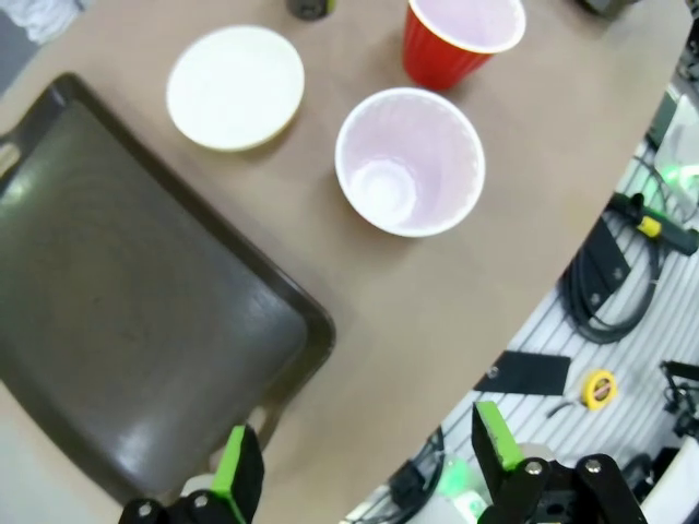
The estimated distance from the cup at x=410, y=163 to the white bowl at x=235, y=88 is 6.7 inches.
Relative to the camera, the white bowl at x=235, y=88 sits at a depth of 12.7 inches.
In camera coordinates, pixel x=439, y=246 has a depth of 13.8 inches.
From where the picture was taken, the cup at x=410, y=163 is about 12.9 inches away.
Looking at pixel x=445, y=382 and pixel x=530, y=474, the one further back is pixel x=445, y=382.
